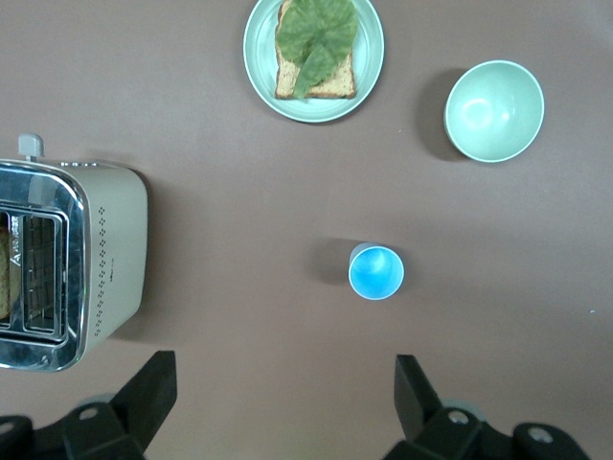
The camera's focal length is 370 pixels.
Prompt: How far to the side of the end effector does the smooth tapered plastic cup at (375, 267) lie? A rough figure will do.
Response: 11 cm to the right.

Prompt: Distance of the smooth tapered plastic cup at (375, 267) from the lens? A rough figure will do.
Response: 58 cm.

